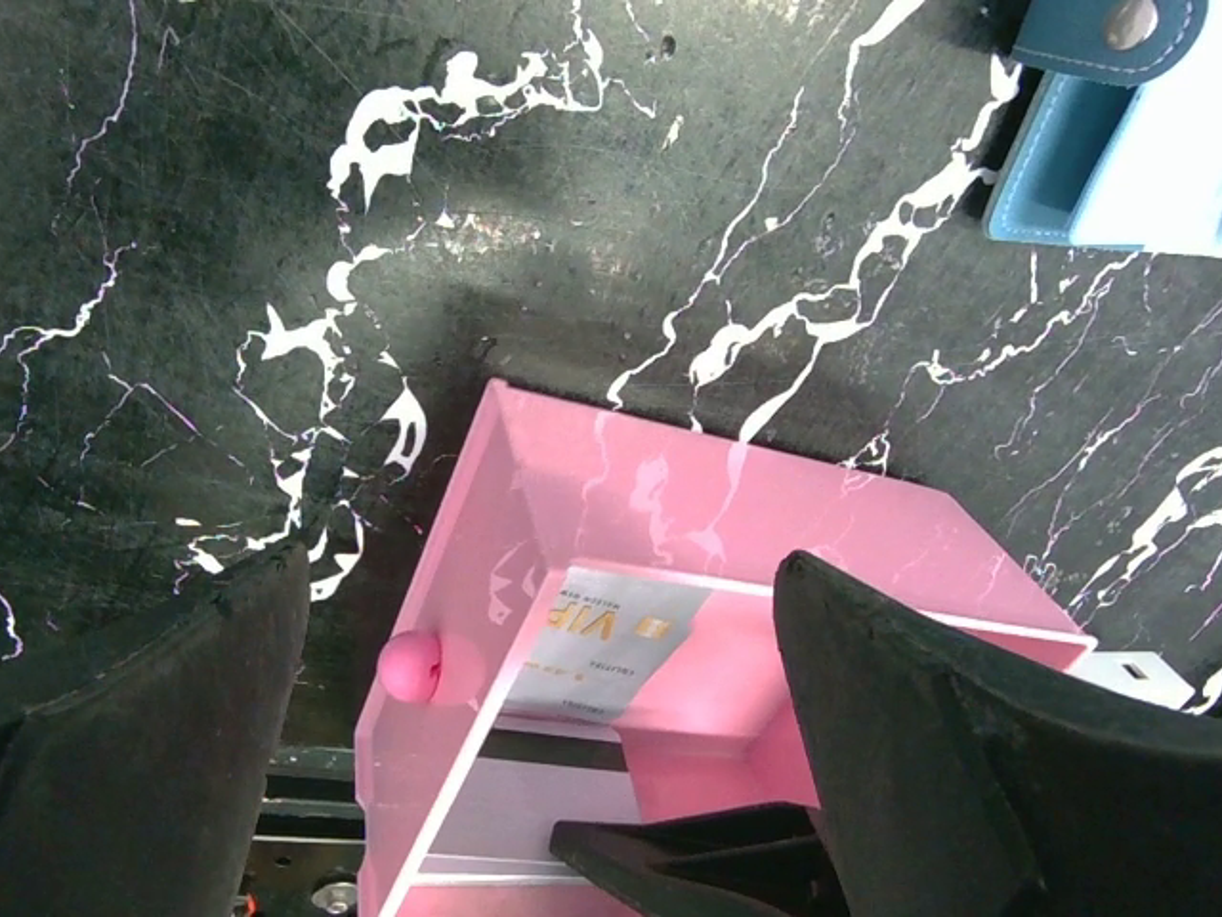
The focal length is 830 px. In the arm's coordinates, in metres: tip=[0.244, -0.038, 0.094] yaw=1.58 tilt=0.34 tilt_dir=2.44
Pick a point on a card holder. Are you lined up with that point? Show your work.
Card holder: at (1192, 151)
Going straight down, the gripper lands at: (470, 357)
Error right in the picture ≈ 0.184 m
Error up in the picture ≈ 0.045 m
Picture right, in the arm's axes = (cos(yaw), sin(yaw)) = (cos(1.58), sin(1.58)) = (-0.009, 1.000)
Picture up, in the arm's axes = (-sin(yaw), cos(yaw)) = (-1.000, -0.009)
Move = error right * picture right + error up * picture up = 0.184 * (-0.009, 1.000) + 0.045 * (-1.000, -0.009) = (-0.047, 0.184) m
New position = tip + move = (0.244, -0.038) + (-0.047, 0.184) = (0.197, 0.146) m
Length of the move = sqrt((-0.047)^2 + 0.184^2) = 0.190 m
Lined up (within 0.02 m)? 0.190 >= 0.02, so no
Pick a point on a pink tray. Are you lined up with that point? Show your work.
Pink tray: at (602, 497)
Going straight down, the gripper lands at: (470, 357)
Error right in the picture ≈ 0.024 m
Error up in the picture ≈ -0.017 m
Picture right, in the arm's axes = (cos(yaw), sin(yaw)) = (cos(1.58), sin(1.58)) = (-0.009, 1.000)
Picture up, in the arm's axes = (-sin(yaw), cos(yaw)) = (-1.000, -0.009)
Move = error right * picture right + error up * picture up = 0.024 * (-0.009, 1.000) + (-0.017) * (-1.000, -0.009) = (0.017, 0.024) m
New position = tip + move = (0.244, -0.038) + (0.017, 0.024) = (0.261, -0.014) m
Length of the move = sqrt(0.017^2 + 0.024^2) = 0.029 m
Lined up (within 0.02 m)? 0.029 >= 0.02, so no
